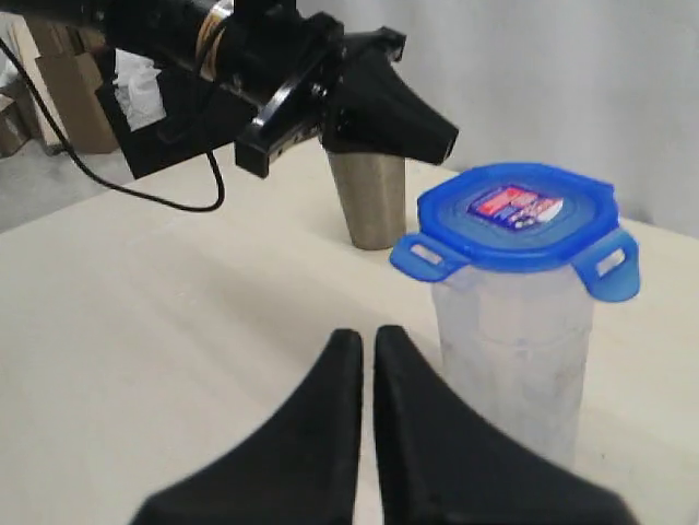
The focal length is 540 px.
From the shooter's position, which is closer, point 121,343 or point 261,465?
point 261,465

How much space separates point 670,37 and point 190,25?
393 mm

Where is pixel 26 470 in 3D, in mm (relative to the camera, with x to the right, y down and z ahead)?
(-228, 163, 384)

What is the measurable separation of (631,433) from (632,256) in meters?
0.180

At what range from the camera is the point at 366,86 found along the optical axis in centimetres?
33.5

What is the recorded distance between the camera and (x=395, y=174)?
539 millimetres

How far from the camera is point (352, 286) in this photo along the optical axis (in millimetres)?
521

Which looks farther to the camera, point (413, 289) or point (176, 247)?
point (176, 247)

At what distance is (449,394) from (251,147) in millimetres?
257

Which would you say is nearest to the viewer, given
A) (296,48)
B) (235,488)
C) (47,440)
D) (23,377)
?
(235,488)

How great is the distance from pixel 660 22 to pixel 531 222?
343mm

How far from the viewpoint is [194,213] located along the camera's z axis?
703mm

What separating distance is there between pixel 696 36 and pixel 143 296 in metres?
0.555

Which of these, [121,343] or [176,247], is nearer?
[121,343]

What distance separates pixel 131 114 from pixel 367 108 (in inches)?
27.42

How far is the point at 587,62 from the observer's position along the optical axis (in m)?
0.524

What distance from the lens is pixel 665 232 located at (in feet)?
1.733

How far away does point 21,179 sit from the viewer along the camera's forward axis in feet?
8.940

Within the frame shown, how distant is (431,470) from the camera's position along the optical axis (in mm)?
62

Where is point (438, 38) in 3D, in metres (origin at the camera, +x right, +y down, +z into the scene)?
(0.108, -0.242, 0.649)

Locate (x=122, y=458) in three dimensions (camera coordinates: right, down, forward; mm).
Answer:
(-158, 153, 382)

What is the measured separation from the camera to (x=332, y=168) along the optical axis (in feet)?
1.736

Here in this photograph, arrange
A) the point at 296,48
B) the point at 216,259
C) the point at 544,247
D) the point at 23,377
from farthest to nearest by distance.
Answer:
the point at 216,259 → the point at 23,377 → the point at 296,48 → the point at 544,247
